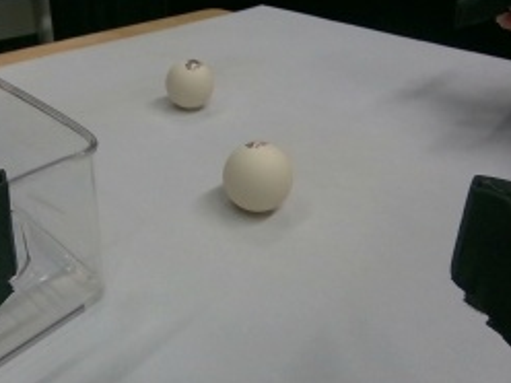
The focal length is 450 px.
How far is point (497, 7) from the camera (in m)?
0.371
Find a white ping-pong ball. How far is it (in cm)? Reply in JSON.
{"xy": [256, 171], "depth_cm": 24.6}
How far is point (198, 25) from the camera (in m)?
0.602
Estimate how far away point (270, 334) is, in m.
0.194
